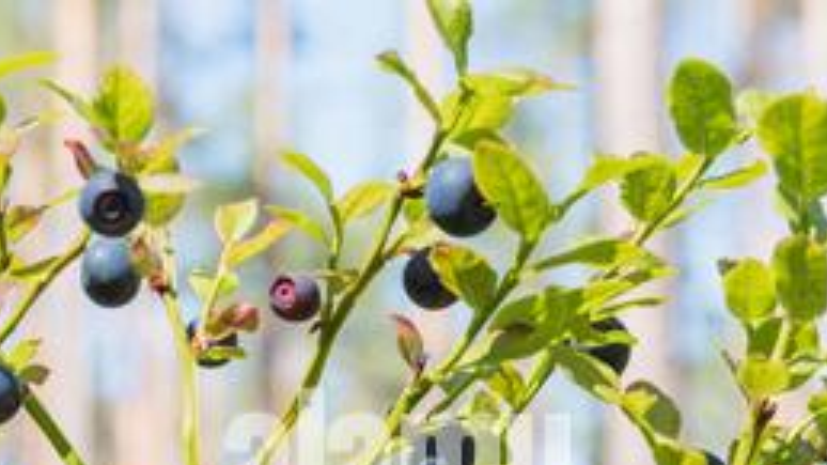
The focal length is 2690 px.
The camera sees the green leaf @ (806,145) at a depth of 0.29 meters.
